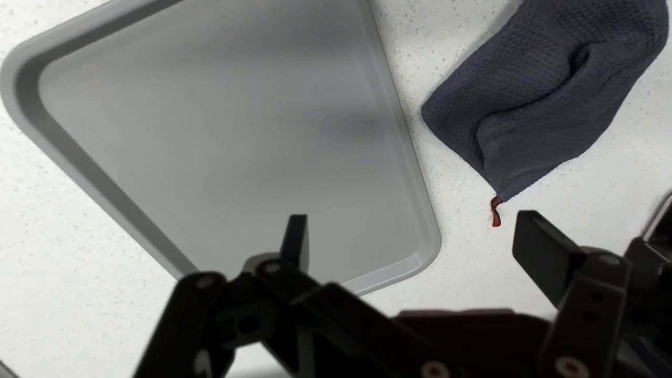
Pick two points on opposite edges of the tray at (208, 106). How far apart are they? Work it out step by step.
Actual span ~ 33.7 cm
Edges: (39, 147), (412, 147)
Apparent span = 412 - 39 = 373 px
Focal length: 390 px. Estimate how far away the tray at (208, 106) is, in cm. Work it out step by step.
Depth = focal length * actual span / apparent span = 390 * 33.7 / 373 = 35.2 cm
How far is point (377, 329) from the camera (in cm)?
8.4
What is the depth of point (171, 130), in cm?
34.8
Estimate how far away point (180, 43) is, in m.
0.306
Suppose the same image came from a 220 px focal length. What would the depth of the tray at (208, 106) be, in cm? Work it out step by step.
Depth = focal length * actual span / apparent span = 220 * 33.7 / 373 = 19.9 cm
